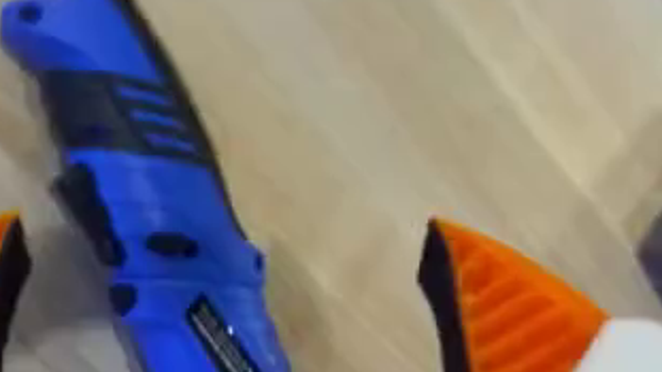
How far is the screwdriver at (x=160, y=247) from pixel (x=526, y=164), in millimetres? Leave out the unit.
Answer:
235
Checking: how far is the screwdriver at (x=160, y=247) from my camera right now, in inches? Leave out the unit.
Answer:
8.9
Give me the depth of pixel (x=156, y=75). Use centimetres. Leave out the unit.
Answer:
24.1
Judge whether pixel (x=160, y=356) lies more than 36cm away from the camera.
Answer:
no
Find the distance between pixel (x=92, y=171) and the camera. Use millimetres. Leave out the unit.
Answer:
226
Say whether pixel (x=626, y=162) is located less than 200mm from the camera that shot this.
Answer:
no
